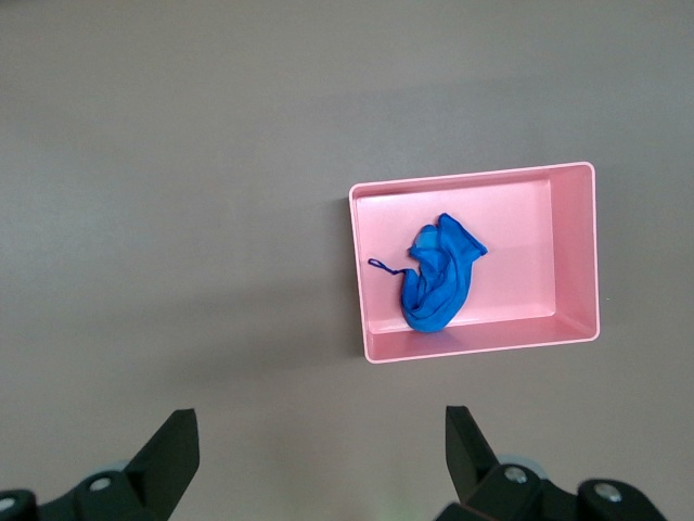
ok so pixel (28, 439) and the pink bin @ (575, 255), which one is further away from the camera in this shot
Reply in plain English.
Of the pair pixel (28, 439) and the pink bin @ (575, 255), the one farther out is pixel (28, 439).
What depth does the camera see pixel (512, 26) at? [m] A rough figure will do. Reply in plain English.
Relative to the camera, pixel (512, 26) sits at a depth of 0.61 m.
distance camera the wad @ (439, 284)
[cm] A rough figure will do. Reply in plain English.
The camera sees the wad @ (439, 284) at a depth of 63 cm.
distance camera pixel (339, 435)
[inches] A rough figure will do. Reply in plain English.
The distance from the camera to pixel (339, 435) is 27 in.
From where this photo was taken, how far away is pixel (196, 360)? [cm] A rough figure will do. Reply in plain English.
Along the camera's viewing axis, pixel (196, 360) is 68 cm out.
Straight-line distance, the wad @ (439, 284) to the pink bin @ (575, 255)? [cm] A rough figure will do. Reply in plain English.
The straight-line distance between the wad @ (439, 284) and the pink bin @ (575, 255) is 20 cm.
